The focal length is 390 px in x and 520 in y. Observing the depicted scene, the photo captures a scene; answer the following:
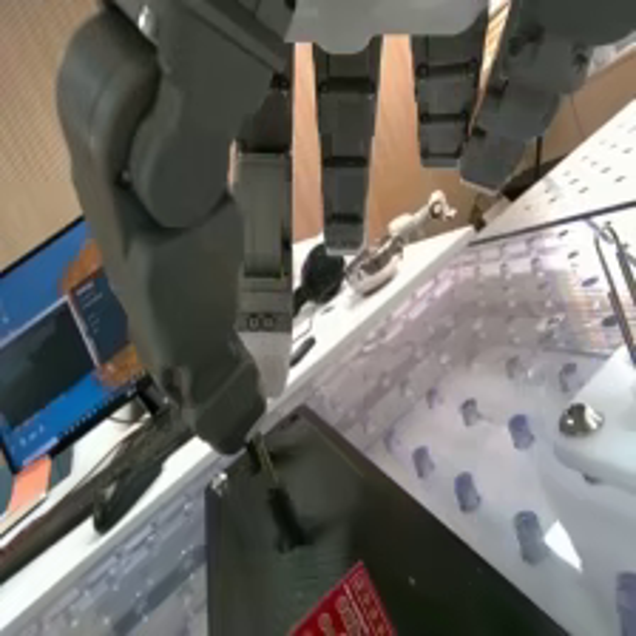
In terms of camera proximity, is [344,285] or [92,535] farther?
[344,285]

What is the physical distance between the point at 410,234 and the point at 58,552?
7.929ft

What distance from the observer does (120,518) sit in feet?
1.748

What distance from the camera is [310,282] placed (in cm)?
90.7

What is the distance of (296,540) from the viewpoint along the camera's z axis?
0.434 feet

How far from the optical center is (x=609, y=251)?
18.3 centimetres

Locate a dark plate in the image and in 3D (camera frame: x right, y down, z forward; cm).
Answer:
(404,569), at (2.1, 4.8, 9.7)

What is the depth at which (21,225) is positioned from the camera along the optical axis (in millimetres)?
2232

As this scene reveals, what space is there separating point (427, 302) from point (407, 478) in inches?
6.22

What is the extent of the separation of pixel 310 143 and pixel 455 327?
2.503 meters

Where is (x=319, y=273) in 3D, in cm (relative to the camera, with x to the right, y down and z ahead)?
(-0.6, -7.4, 90.3)

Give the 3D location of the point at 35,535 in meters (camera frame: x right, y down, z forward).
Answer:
(-0.521, 0.300, 0.702)

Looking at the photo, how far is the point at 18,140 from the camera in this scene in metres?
2.233

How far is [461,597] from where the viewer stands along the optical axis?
0.082m

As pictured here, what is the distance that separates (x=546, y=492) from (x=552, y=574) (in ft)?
0.067

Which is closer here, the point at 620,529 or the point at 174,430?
the point at 620,529

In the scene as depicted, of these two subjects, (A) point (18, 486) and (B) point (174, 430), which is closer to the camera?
(B) point (174, 430)

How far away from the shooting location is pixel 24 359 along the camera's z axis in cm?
83.7
